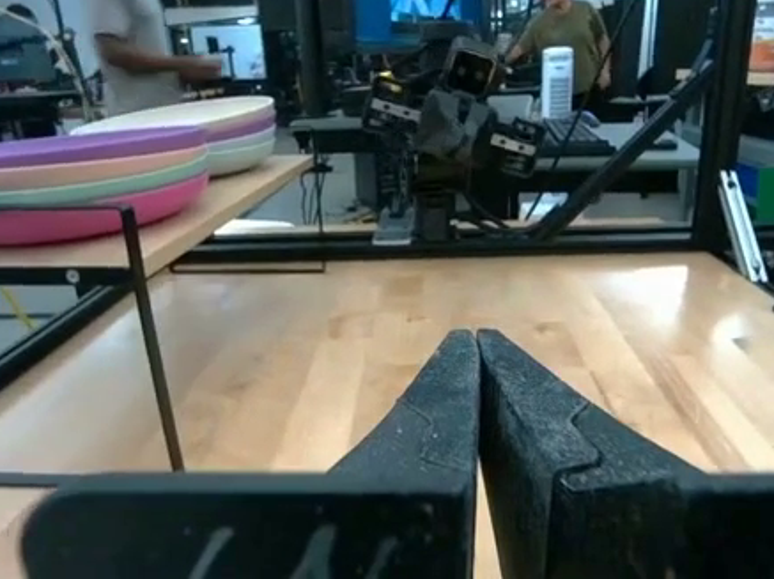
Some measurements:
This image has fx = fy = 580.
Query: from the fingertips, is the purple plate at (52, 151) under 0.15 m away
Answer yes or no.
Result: no
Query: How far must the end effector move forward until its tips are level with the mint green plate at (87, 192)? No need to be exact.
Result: 23 cm
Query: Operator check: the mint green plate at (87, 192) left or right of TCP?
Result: left
